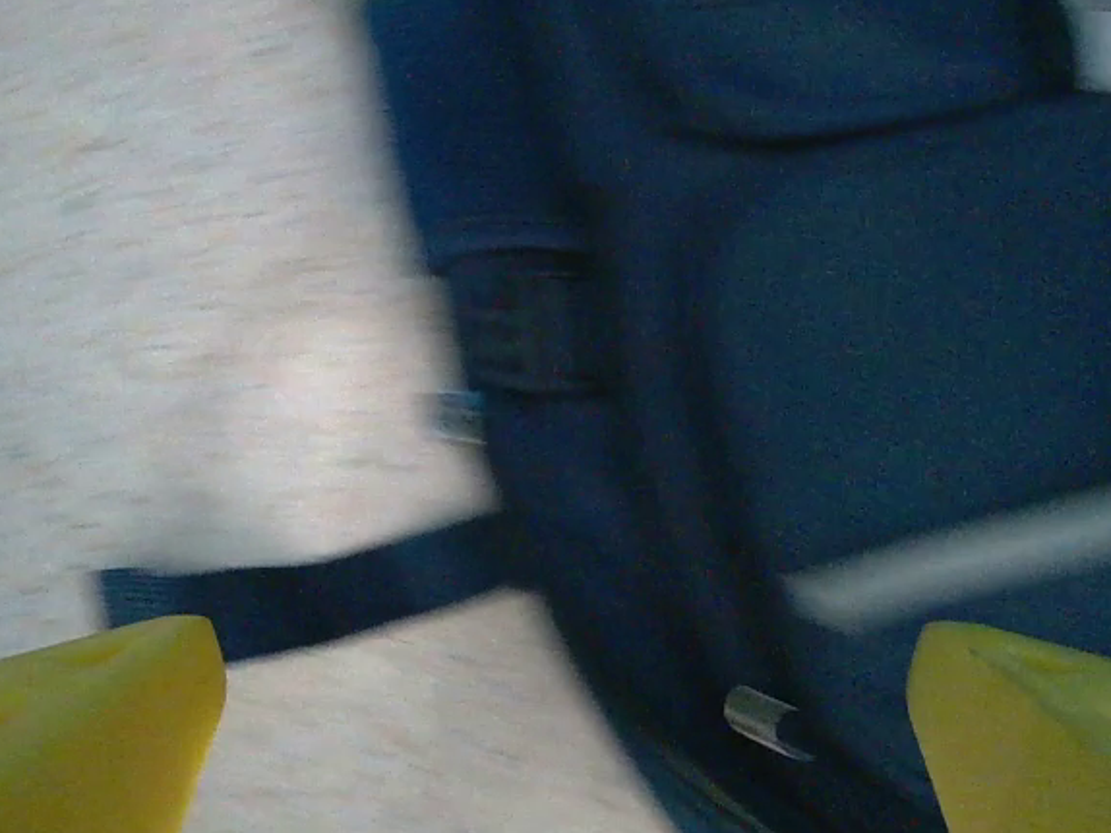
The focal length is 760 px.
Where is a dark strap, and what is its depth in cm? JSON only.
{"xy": [302, 597], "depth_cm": 20.4}
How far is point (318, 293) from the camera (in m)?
0.227
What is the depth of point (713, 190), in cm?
17.4
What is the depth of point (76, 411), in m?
0.218
